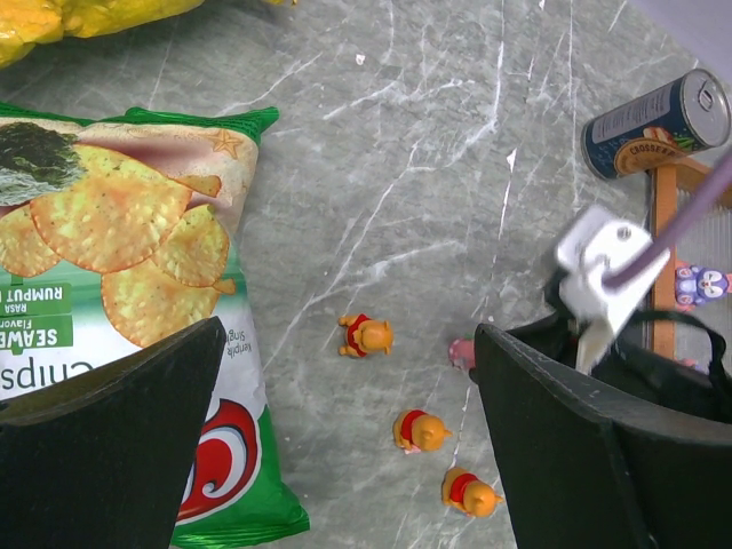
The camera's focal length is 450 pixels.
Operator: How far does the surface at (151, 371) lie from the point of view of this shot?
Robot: 4.0 in
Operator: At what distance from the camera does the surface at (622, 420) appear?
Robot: 2.7 in
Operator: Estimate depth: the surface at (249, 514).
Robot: 9.6 in
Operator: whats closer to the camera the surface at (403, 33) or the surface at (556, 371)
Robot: the surface at (556, 371)
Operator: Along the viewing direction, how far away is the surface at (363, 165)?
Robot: 14.7 in
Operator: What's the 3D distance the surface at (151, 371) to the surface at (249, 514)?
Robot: 7.1 in
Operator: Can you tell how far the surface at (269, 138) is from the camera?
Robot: 13.5 in
